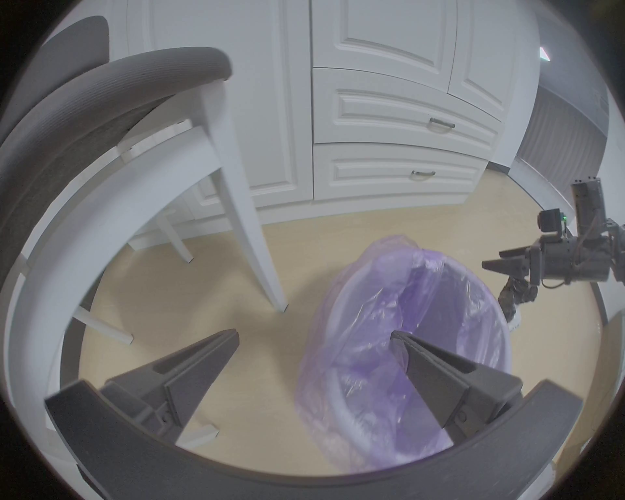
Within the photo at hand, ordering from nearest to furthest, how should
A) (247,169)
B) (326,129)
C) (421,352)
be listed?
(421,352)
(326,129)
(247,169)

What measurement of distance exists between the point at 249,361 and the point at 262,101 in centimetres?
57.4

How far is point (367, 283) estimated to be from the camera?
17.9 centimetres

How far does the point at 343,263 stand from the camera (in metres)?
0.479

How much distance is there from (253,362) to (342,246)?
394 millimetres

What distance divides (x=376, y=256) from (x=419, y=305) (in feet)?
0.329

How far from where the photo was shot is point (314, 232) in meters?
0.558

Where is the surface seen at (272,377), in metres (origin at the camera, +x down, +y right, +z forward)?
(0.265, -0.082, 0.297)

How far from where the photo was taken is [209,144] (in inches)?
4.11

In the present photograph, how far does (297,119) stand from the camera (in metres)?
0.336

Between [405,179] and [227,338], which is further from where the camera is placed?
[405,179]

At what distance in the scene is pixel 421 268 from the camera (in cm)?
18.8

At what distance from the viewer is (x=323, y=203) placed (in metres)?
0.560

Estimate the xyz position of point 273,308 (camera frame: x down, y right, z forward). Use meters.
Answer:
(0.143, -0.093, 0.397)

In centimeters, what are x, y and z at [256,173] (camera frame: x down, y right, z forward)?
(-21.1, -15.1, 42.6)

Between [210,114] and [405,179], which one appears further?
[405,179]

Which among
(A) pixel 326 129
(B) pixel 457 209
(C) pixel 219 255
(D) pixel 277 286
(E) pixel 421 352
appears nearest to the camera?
(E) pixel 421 352

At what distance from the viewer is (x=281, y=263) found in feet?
1.589

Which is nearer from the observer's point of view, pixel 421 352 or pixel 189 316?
pixel 421 352

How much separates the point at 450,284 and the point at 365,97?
1.423ft

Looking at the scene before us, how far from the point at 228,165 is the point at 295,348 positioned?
14.12 inches

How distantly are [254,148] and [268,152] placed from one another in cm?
3.6

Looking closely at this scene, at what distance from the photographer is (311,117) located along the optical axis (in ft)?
1.115
